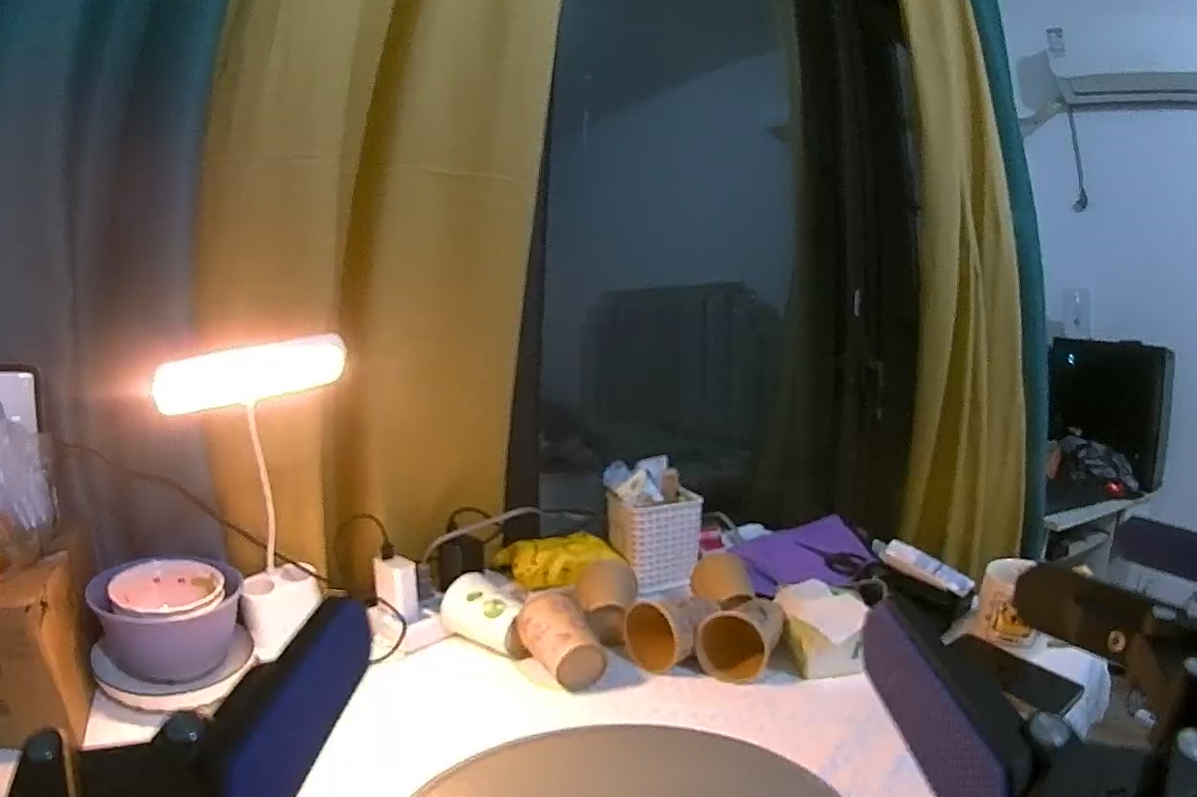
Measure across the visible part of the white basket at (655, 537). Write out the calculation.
Real span ≈ 11.3 cm
Edge pixels: (612, 544), (698, 537)
Span in the image = sqrt((698 - 612)^2 + (544 - 537)^2) = 86 px
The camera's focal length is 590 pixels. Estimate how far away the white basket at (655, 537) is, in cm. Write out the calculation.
Distance from the camera = focal length * real span / span in the image = 590 * 11.3 / 86 = 77.5 cm
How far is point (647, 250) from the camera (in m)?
0.85
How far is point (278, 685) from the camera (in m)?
0.08
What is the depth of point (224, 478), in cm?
49.4
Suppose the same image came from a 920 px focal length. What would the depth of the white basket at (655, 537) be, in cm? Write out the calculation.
Distance from the camera = focal length * real span / span in the image = 920 * 11.3 / 86 = 120.9 cm
